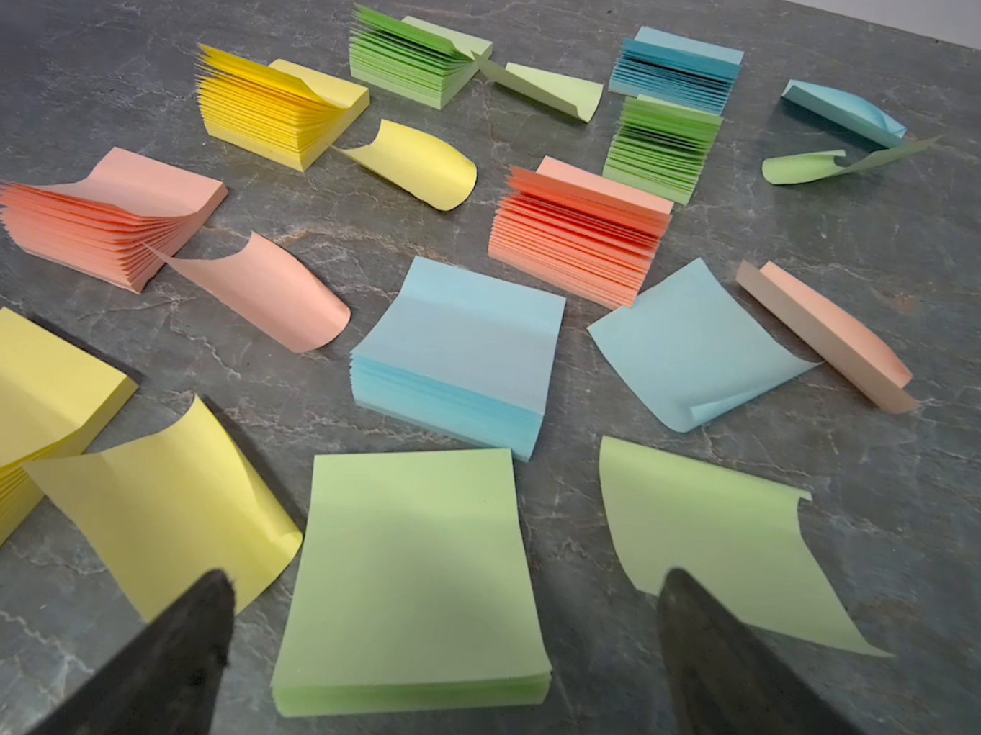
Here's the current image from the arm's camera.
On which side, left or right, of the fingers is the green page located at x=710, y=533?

right

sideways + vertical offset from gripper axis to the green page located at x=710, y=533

0.098 m right; 0.055 m down

